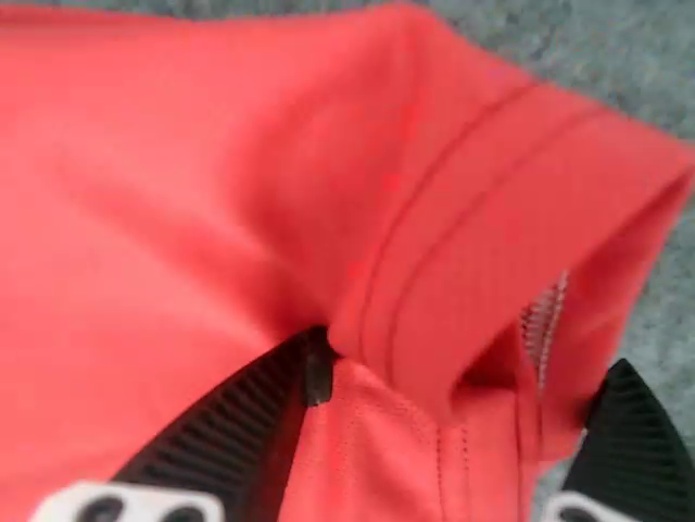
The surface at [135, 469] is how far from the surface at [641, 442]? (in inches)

3.4 in

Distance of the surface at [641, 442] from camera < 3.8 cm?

no

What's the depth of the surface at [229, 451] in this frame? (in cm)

8.8 cm

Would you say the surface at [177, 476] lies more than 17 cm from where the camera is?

no

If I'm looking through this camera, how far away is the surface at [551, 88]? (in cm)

9.4 cm

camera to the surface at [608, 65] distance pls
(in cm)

9.3 cm

